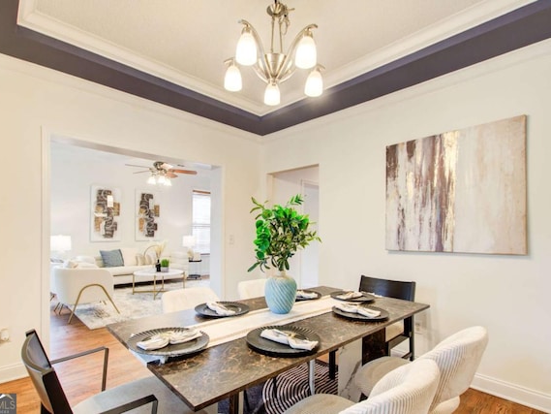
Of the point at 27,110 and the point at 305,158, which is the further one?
the point at 305,158

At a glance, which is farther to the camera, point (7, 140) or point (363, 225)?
point (363, 225)

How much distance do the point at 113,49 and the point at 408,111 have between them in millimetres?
2664

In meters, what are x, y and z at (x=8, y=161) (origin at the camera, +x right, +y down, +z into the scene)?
(-2.14, -0.36, 2.43)

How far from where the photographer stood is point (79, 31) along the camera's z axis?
2350mm

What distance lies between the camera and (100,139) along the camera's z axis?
9.62 ft

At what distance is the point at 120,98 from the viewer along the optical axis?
306 cm

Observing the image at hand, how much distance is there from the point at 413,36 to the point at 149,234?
6.85m

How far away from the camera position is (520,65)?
93.9 inches

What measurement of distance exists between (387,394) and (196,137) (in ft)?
11.2

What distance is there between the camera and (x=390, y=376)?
107 cm

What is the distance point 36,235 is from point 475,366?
309 centimetres

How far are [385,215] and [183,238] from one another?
226 inches

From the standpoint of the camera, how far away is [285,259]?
1845mm

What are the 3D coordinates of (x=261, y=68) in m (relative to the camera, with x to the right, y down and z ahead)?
(-0.09, -0.88, 1.99)

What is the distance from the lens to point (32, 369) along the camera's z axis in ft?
3.12

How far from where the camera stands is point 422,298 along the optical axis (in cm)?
283

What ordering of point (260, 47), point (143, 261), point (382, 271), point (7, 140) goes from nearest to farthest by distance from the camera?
point (260, 47) → point (7, 140) → point (382, 271) → point (143, 261)

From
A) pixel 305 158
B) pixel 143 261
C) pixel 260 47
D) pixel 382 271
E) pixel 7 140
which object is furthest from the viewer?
pixel 143 261

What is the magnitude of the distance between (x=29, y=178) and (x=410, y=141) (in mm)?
3320

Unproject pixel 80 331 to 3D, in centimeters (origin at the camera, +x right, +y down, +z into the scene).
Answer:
(-236, 150, 372)

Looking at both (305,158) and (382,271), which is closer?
(382,271)

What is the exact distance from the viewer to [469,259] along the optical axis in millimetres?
2568
